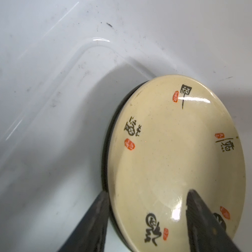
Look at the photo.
- fingertip plane to the cream plate near (176, 153): 0.065m
- TCP lateral offset to the cream plate near (176, 153): 0.030m to the right
